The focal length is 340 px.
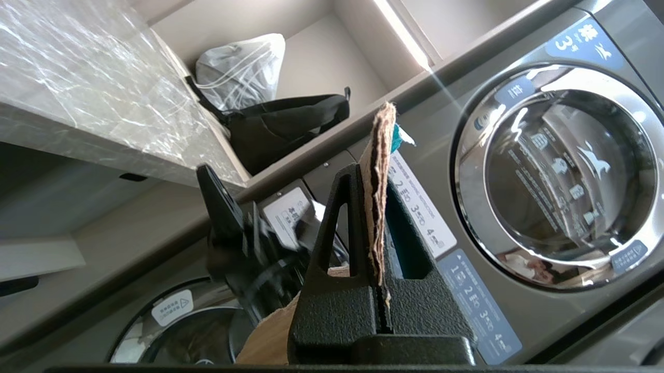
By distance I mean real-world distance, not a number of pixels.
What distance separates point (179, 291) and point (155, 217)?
0.185m

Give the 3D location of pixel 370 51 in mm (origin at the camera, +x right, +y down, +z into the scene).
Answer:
(117, -416, 1006)

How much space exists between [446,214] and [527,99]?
0.315 meters

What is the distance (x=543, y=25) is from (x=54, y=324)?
1.359 metres

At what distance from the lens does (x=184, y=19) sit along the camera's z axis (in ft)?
2.961

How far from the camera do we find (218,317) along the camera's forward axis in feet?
2.625

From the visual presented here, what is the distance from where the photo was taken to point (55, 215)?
0.653 m

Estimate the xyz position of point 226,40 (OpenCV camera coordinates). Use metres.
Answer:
(-0.328, -0.470, 1.054)

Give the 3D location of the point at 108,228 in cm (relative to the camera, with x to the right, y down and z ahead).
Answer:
(-53.2, 9.3, 79.9)

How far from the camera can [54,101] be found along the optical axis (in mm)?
294

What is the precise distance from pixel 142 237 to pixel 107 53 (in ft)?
1.452

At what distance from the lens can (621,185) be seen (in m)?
0.732

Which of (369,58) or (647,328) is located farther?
(369,58)

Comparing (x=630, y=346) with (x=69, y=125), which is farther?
(x=630, y=346)

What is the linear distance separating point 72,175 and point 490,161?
0.823 m

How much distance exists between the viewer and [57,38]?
384 mm

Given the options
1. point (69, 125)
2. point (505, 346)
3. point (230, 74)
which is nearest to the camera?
point (69, 125)

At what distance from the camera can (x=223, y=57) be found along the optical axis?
1021 millimetres

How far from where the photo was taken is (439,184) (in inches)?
29.14

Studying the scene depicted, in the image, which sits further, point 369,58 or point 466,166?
point 369,58

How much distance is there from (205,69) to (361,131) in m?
0.558

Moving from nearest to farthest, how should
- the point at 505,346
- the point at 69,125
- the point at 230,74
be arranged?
1. the point at 69,125
2. the point at 505,346
3. the point at 230,74

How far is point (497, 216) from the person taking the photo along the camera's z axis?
2.414ft
